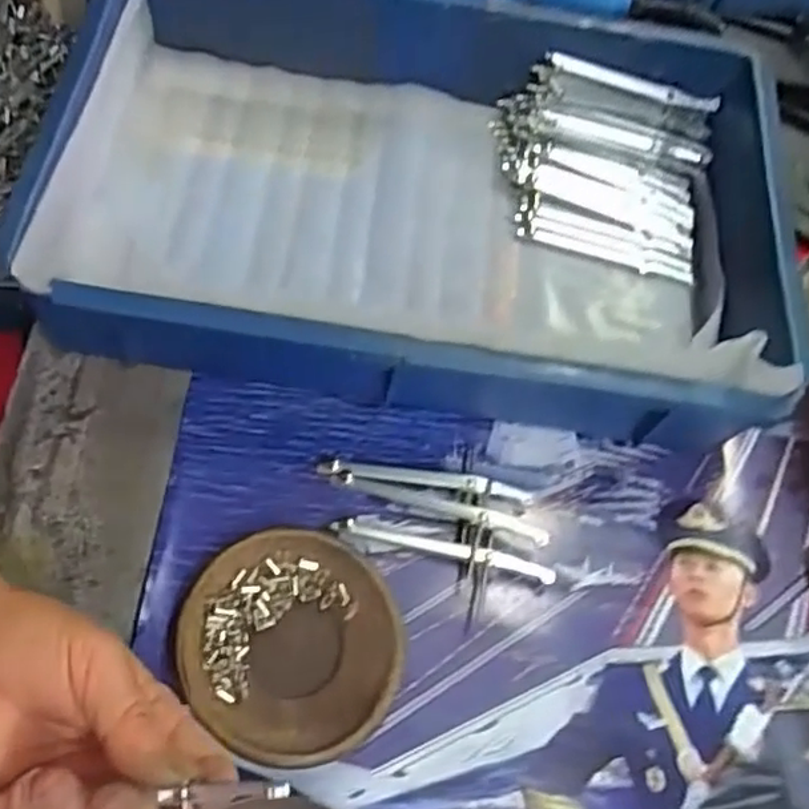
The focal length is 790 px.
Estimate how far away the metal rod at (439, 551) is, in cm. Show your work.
Opposite edges: (345, 524), (556, 578)
Real size ≈ 11.9 cm
Size in pixels = √((556 − 345)² + (578 − 524)²) = 218 px
Distance = focal length × real size / size in pixels = 790 × 11.9 / 218 = 43.1 cm
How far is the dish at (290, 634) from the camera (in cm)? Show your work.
Opposite edges: (288, 529), (288, 771)
Real size ≈ 12.2 cm
Size in pixels = 771 − 529 = 242 px
Distance = focal length × real size / size in pixels = 790 × 12.2 / 242 = 39.8 cm
